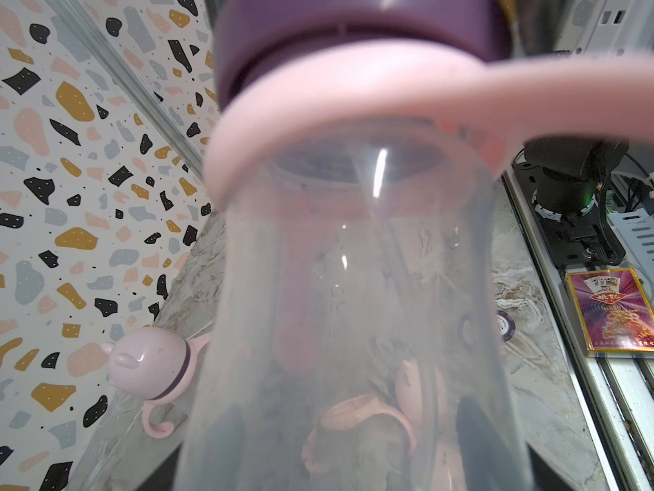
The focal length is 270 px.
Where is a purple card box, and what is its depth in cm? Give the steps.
Location: (618, 315)
Edges: (602, 271), (630, 353)
Span in pixels = √((630 - 602)² + (353 - 271)²) = 87 px
Real span ≈ 9.0 cm
Distance from the camera = focal length · real span / span in pixels = 270 · 9.0 / 87 = 27.9 cm
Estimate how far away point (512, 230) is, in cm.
42.0
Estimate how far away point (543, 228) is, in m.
0.393
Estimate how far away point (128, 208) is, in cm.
60.0
